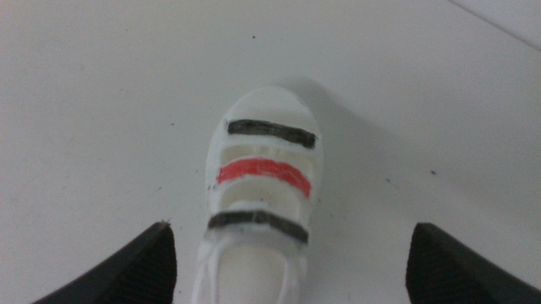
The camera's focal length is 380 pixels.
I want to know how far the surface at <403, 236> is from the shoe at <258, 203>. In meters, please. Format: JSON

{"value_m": 0.089}

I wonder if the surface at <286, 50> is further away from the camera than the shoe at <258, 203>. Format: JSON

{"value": true}

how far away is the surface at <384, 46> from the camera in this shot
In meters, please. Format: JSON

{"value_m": 0.223}

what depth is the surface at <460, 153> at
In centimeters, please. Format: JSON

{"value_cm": 21.4}

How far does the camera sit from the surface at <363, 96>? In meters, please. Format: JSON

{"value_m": 0.215}

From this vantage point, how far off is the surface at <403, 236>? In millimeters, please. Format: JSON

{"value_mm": 201}

